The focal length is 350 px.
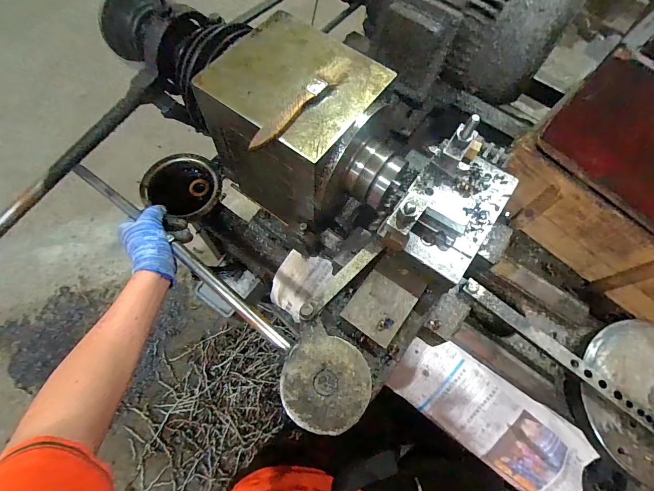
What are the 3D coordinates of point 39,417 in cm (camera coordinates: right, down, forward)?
(-24.5, 14.7, 29.5)

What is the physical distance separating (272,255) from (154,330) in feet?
2.747

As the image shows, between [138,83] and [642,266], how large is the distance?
2.497ft

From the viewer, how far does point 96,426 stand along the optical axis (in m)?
0.332

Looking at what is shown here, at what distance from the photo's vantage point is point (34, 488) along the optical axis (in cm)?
23.4

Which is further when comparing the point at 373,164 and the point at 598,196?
the point at 598,196

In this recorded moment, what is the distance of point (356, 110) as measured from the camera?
1.205 ft

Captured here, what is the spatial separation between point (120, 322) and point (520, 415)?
54.9 cm

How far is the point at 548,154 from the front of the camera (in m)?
0.508

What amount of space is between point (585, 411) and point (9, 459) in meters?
0.565

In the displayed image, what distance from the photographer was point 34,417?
29.7 centimetres

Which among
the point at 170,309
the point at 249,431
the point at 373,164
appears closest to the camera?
the point at 373,164

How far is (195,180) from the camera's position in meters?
0.616

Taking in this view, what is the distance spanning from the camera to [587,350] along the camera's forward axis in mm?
439

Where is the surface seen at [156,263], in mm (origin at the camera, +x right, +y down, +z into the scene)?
(-212, 22, 430)

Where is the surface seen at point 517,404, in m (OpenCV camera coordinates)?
(0.279, 0.232, 0.506)

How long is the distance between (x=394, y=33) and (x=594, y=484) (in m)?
0.724

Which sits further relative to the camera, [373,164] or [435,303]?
[435,303]

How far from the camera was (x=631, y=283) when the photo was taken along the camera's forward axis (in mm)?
541

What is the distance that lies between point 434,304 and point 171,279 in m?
0.342

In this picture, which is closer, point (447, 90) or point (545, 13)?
point (545, 13)

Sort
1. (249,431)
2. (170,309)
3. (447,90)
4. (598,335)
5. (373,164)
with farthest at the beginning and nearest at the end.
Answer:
(170,309) > (249,431) > (447,90) > (598,335) > (373,164)

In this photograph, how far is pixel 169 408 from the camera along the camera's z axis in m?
1.139
